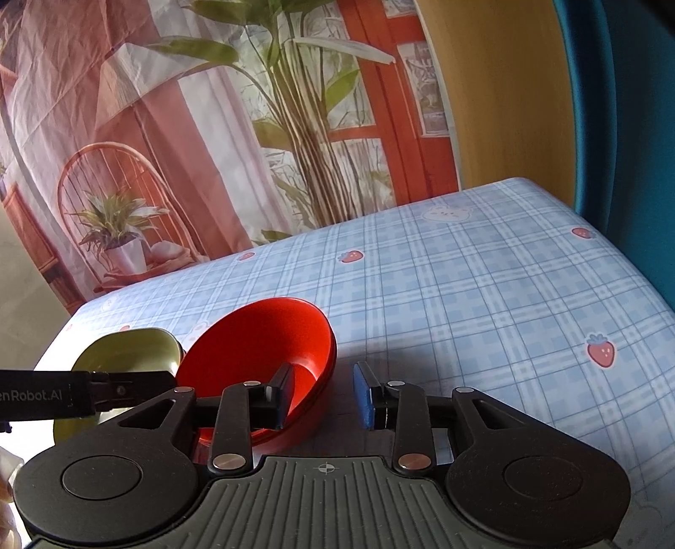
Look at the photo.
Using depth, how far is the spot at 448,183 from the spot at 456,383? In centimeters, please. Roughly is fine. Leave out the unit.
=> 36
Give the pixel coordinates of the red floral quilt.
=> not in this picture
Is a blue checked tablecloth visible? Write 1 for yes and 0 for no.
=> 1
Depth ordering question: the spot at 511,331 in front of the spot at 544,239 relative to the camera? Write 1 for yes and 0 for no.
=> 1
